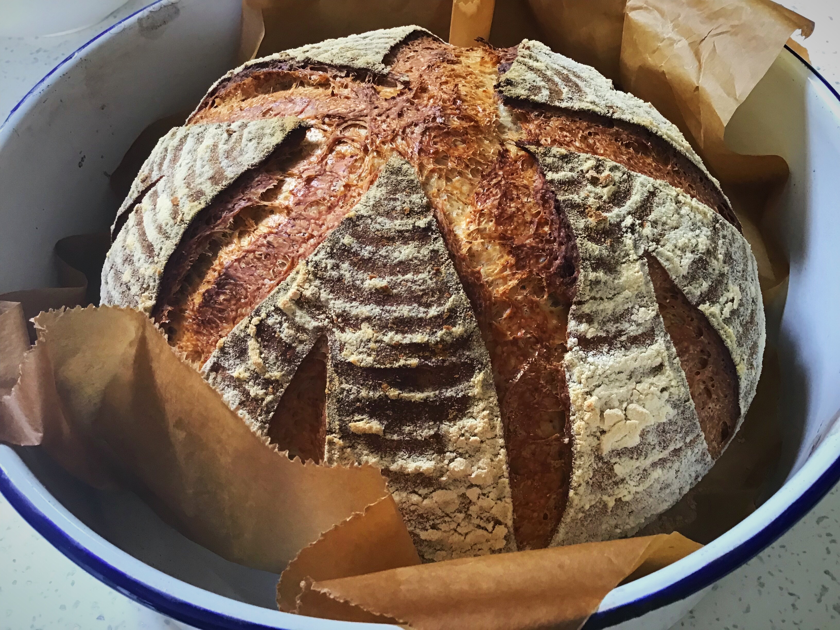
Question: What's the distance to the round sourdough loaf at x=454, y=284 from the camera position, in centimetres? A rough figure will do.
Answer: 33

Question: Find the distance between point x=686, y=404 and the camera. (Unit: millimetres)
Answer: 345

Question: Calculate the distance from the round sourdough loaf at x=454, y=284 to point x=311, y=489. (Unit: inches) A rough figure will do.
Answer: 3

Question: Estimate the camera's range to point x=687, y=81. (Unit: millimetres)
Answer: 428

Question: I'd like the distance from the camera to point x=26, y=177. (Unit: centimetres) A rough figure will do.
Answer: 41

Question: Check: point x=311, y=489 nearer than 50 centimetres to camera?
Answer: Yes.

